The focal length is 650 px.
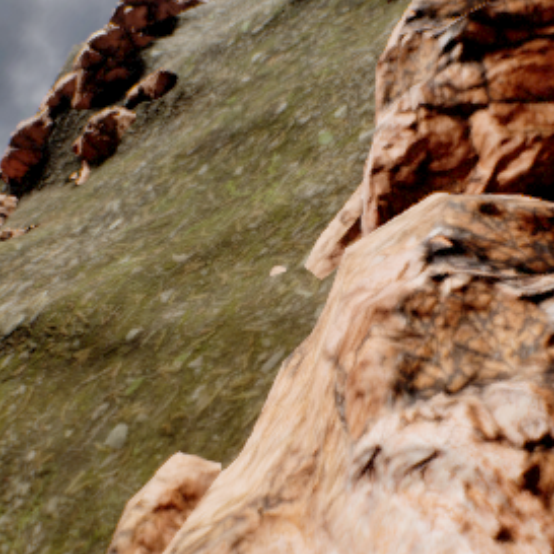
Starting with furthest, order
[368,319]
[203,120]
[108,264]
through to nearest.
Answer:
[203,120] → [108,264] → [368,319]

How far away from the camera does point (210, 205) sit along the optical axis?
137 ft

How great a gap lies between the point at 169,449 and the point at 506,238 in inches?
630

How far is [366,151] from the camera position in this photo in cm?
3470

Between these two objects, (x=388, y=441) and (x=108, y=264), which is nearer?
(x=388, y=441)

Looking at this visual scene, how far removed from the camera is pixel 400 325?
575 inches

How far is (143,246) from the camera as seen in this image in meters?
42.0

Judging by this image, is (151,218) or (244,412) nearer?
(244,412)

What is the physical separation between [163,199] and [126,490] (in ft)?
86.4

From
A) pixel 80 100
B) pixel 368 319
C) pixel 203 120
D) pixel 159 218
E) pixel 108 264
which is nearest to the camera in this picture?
pixel 368 319

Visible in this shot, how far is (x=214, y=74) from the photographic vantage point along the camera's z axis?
201 ft

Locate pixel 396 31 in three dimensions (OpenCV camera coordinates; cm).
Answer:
(555, -1133, 3020)

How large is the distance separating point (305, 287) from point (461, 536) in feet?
63.3

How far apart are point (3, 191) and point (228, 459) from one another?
2524 inches

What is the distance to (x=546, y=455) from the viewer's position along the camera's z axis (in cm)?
1094

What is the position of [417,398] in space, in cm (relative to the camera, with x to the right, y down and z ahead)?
(295, 257, 1354)

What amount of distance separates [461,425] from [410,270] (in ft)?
15.6

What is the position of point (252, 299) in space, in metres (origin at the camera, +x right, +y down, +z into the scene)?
(-1.12, 1.06, 30.25)

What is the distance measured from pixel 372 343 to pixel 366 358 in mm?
381

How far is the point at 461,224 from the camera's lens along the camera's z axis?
54.0ft

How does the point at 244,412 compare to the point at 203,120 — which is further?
the point at 203,120

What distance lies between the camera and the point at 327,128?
39.6 meters

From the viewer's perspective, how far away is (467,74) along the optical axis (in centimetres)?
2420
